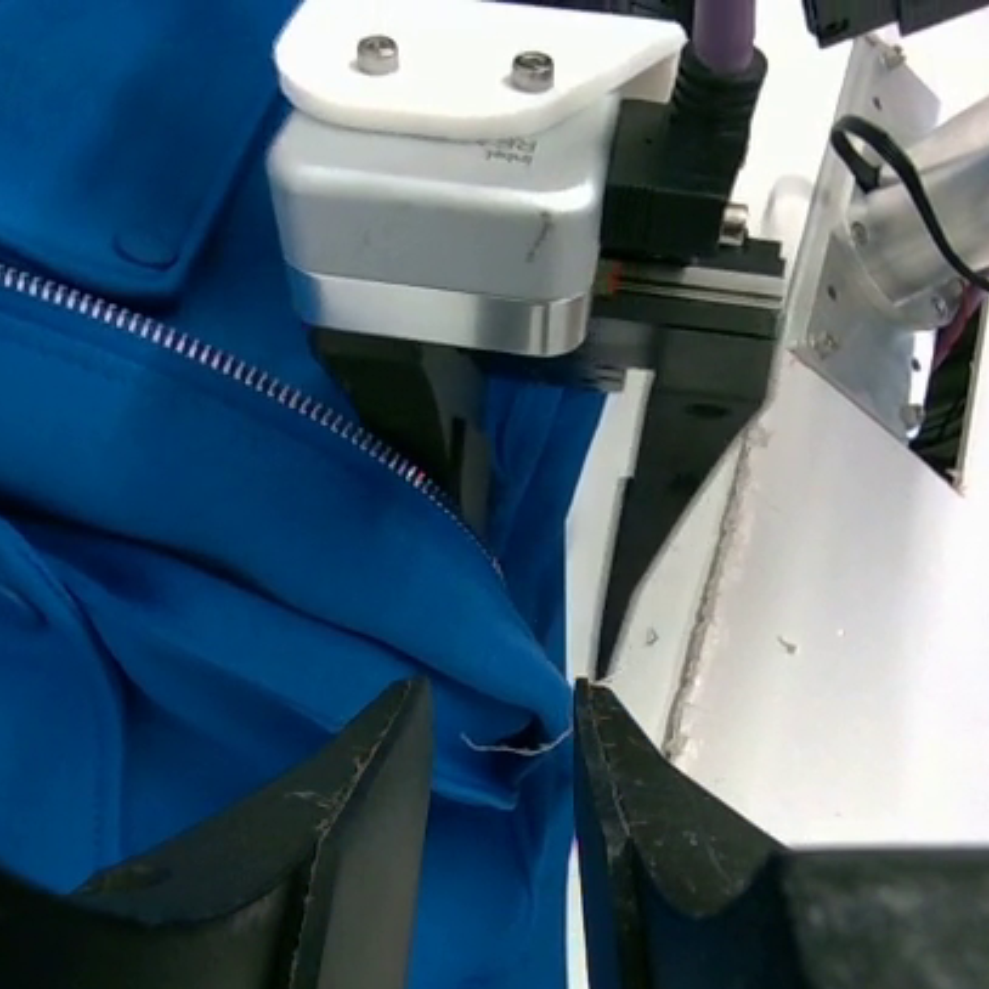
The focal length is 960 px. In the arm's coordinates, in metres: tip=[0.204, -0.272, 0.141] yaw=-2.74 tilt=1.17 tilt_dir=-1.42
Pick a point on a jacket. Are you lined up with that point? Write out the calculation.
Jacket: pixel (3, 560)
Where the gripper would land if lowered straight down: (276, 749)
Gap right in the image ≈ -0.070 m
Gap up in the image ≈ 0.034 m
Image right, in the arm's axes = (cos(yaw), sin(yaw)) = (cos(-2.74), sin(-2.74)) = (-0.920, -0.391)
Image up, in the arm's axes = (-sin(yaw), cos(yaw)) = (0.391, -0.920)
Move = gap right * image right + gap up * image up = -0.070 * (-0.920, -0.391) + 0.034 * (0.391, -0.920) = (0.078, -0.004) m
Target = tip + move = (0.204, -0.272) + (0.078, -0.004) = (0.282, -0.276) m
Length of the move = sqrt(0.078^2 + (-0.004)^2) = 0.078 m
Lined up (within 0.02 m)? 0.078 >= 0.02, so no
